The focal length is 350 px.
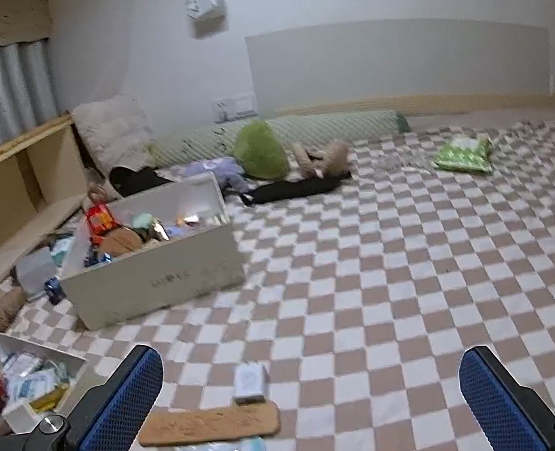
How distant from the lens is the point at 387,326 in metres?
0.42

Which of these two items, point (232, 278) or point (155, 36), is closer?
point (232, 278)

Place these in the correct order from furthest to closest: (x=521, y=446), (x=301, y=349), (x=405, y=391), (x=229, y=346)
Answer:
1. (x=229, y=346)
2. (x=301, y=349)
3. (x=405, y=391)
4. (x=521, y=446)

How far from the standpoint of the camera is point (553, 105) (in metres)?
1.04

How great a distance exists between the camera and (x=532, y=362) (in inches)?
11.77

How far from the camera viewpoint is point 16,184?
1004mm

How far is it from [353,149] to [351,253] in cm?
54.8

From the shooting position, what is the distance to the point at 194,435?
1.061ft

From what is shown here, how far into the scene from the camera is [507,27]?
0.96m

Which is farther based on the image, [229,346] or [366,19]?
[366,19]

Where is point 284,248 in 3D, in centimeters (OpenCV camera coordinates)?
(1.3, 4.1, 63.9)

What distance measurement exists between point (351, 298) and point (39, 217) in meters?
1.09

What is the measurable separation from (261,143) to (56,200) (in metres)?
0.82

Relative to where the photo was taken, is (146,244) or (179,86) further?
(179,86)

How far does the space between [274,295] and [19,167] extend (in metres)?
1.11

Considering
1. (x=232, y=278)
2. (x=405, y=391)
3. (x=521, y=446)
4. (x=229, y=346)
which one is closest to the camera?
(x=521, y=446)

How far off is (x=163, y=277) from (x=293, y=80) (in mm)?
917

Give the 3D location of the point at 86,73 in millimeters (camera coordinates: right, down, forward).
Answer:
(-818, -647, 1242)

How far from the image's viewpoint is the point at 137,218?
2.355 feet

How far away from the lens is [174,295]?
55.9 cm

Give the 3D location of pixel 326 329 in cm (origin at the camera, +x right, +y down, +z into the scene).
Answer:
(6.2, 13.4, 44.0)

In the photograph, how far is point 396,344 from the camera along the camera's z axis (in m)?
0.39

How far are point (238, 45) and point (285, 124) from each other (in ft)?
1.14
